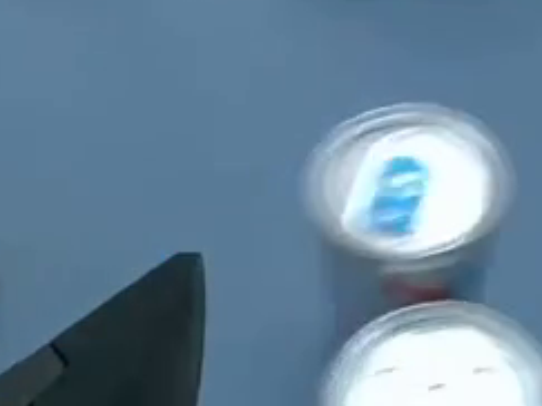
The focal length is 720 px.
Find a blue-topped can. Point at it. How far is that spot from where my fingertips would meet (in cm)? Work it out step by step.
Where the fingertips would meet: at (400, 296), depth ≈ 10.9 cm
Blue-topped can: at (407, 170), depth ≈ 20.2 cm
Ahead = object depth − fingertip depth = 20.2 − 10.9 = 9.3 cm
Right of the fingertips ≈ 1.1 cm
Down from the fingertips ≈ -1.9 cm
Distance = √(ahead² + right² + down²) = √(9.3² + 1.1² + (-1.9)²) = 9.6 cm
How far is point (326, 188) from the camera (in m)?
0.201
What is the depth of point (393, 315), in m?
0.188
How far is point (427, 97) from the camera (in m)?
0.392
